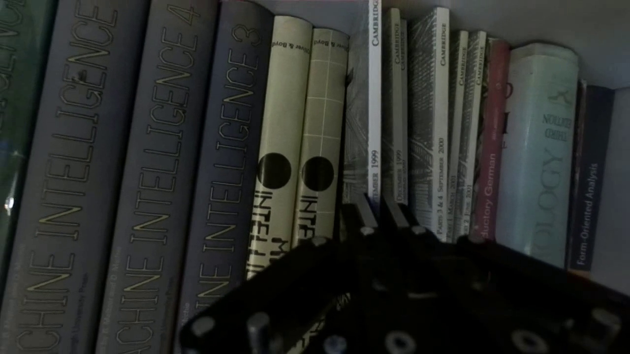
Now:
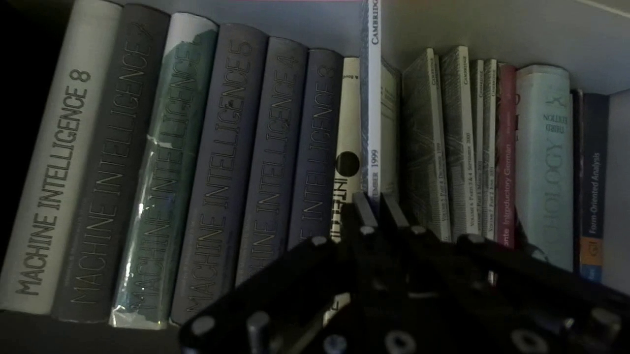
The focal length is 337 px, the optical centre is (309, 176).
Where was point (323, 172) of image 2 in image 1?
[236, 182]
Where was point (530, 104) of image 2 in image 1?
[526, 99]
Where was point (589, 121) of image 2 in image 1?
[589, 122]
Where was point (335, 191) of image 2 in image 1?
[256, 208]
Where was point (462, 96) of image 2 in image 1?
[436, 83]
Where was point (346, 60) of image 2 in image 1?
[278, 19]
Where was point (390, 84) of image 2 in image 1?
[341, 60]
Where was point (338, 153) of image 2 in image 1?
[262, 155]
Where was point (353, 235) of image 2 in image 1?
on the gripper
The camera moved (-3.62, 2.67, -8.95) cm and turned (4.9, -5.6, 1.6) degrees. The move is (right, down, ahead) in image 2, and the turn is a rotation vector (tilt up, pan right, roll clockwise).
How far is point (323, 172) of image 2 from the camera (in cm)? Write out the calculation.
Match in image 1: (236, 182)
Lens distortion: small
Without the rotation = (236, 182) rotated by (-4.9, 5.6, -1.6) degrees = (270, 212)
Parallax in x = 270 - 323 = -53 px
Pixels from centre = 270 - 309 = -39 px
Depth = (focal length × move right - pixels from centre × move ahead) / parallax = (337 × (-3.62) - (-39) × (-8.95)) / (-53) = (-1219.94 - 349.05) / (-53) = -1568.99 / (-53) = 29.6 cm
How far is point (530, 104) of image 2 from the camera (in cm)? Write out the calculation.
Match in image 1: (526, 99)
Lens distortion: small
Without the rotation = (526, 99) rotated by (-4.9, 5.6, -1.6) degrees = (569, 118)
Parallax in x = 569 - 530 = 39 px
Pixels from centre = 569 - 309 = 260 px
Depth = (focal length × move right - pixels from centre × move ahead) / parallax = (337 × (-3.62) - 260 × (-8.95)) / 39 = (-1219.94 - (-2327)) / 39 = 1107.06 / 39 = 28.4 cm
